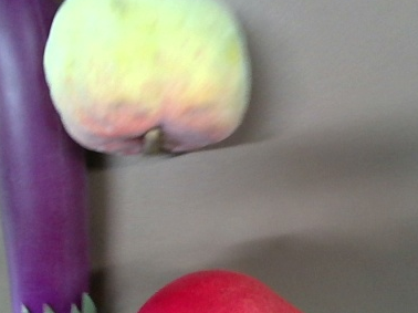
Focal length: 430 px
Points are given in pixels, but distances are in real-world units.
dist the spot at 112,46 to the spot at 325,310?
Answer:
About 6.8 inches, straight-line.
dist the spot at 255,204 to the spot at 111,159?
Answer:
About 3.1 inches, straight-line.
dist the spot at 9,19 to the spot at 215,249?
Answer:
About 5.5 inches, straight-line.
Find the distance between the spot at 325,310 and the camera.
Answer:
The camera is 8.8 inches from the spot at 325,310.
Judge whether the spot at 255,204 lies more than 5 inches away from the camera. Return a boolean.
Answer:
True
The spot at 9,19 closer than 10 inches to the lens? Return a boolean.
Answer:
True
At what distance from the camera does the spot at 215,249 appear?
Answer:
9.0 inches or so.
